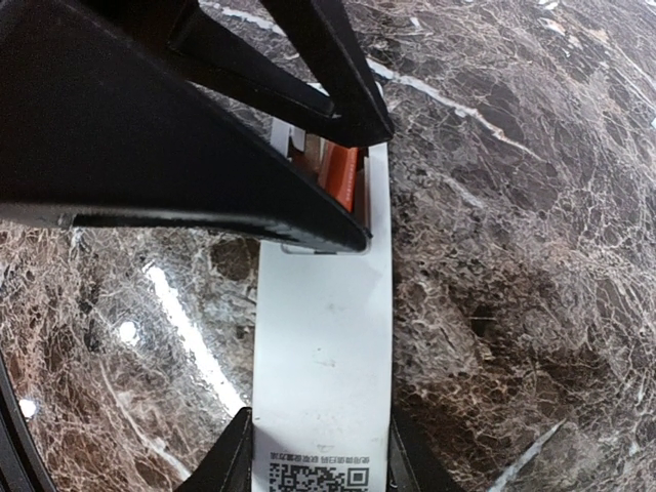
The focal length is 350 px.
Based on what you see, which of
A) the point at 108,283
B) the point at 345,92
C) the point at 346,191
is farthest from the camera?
the point at 108,283

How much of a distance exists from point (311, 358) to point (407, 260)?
0.151 feet

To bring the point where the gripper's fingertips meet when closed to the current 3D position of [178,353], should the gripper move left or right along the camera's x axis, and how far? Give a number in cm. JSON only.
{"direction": "left", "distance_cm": 4.8}

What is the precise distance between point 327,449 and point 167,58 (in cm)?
10.7

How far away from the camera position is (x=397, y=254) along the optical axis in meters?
0.111

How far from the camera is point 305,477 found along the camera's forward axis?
2.99 inches

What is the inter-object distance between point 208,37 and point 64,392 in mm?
140

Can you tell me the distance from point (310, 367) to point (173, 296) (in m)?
0.059

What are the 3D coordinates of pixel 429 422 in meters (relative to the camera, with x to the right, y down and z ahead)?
(0.034, 0.054, 0.095)

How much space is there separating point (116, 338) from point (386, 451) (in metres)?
0.101

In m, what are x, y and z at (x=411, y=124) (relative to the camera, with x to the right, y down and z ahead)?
(0.035, -0.046, 0.125)

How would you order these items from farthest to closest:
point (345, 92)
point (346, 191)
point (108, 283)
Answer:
point (108, 283) → point (346, 191) → point (345, 92)

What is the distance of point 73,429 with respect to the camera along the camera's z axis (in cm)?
10.4

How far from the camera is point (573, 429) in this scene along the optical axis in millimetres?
87

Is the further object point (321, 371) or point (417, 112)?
point (417, 112)

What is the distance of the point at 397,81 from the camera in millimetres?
132

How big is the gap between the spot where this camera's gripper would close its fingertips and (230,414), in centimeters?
3.0

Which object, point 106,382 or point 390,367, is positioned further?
point 106,382

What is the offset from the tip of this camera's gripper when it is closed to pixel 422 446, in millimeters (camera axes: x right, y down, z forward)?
(24, -6, -23)

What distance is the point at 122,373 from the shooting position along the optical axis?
10.9 cm

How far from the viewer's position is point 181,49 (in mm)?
74

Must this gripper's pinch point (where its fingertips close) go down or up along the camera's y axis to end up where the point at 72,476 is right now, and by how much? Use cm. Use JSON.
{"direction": "down", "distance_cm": 4.2}

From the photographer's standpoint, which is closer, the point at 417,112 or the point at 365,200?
the point at 365,200

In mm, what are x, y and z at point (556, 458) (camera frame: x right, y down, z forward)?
(80, 71, 85)

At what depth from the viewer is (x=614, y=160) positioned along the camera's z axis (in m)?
0.111

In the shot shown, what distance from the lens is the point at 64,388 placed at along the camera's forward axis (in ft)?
0.359

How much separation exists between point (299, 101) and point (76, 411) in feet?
0.455
